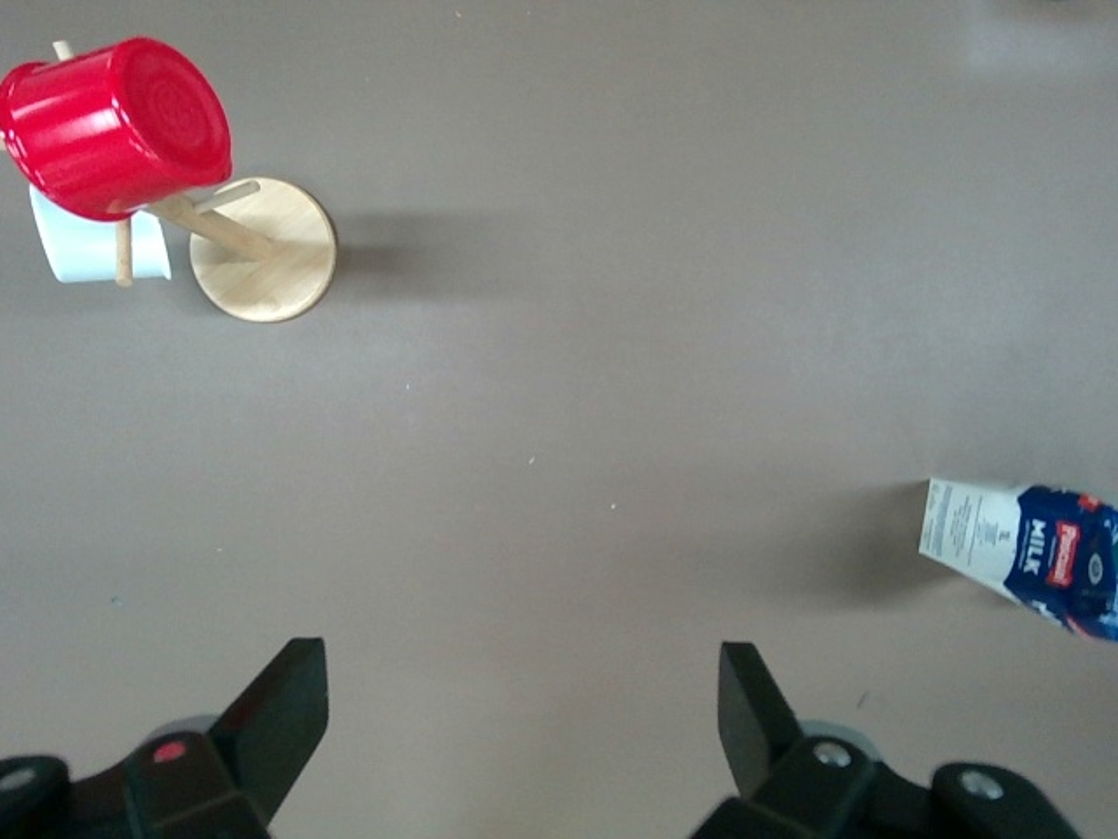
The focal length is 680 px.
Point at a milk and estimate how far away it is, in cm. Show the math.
Pixel: (1022, 558)
Opposite edges: (1015, 602), (1036, 487)
Apparent span = sqrt((1036 - 1015)^2 + (602 - 487)^2) = 117 px
Physical span ≈ 8.9 cm
Distance = focal length * physical span / apparent span = 680 * 8.9 / 117 = 51.7 cm
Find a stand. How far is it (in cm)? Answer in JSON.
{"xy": [262, 252], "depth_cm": 58.2}
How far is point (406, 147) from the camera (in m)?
0.599
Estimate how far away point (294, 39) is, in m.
0.592
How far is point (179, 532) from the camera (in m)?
0.617
